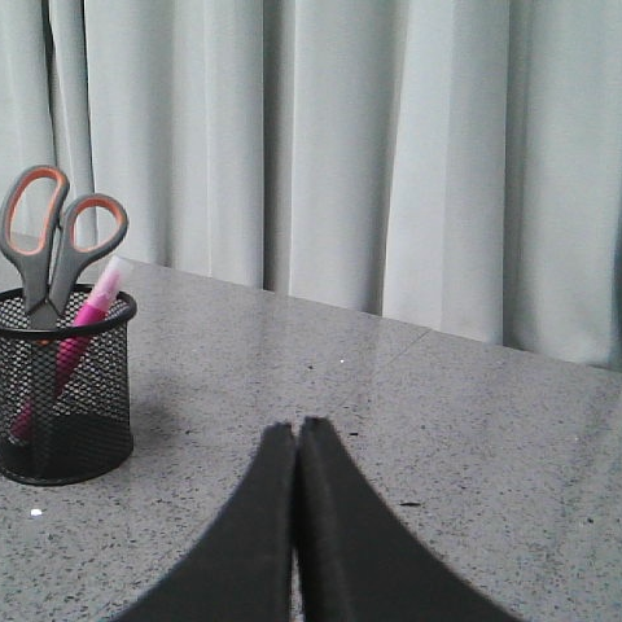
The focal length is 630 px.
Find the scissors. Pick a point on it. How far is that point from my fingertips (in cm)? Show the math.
Where the fingertips would meet: pixel (304, 469), depth ~ 11.7 cm
Scissors: pixel (46, 297), depth ~ 40.3 cm
Forward = object depth - fingertip depth = 40.3 - 11.7 = 28.6 cm
Right of the fingertips ~ -16.2 cm
Down from the fingertips ~ -3.2 cm
Distance = sqrt(forward**2 + right**2 + down**2) = sqrt(28.6**2 + (-16.2)**2 + (-3.2)**2) = 33.0 cm
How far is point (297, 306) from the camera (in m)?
0.715
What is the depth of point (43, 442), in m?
0.370
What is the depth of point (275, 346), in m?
0.595
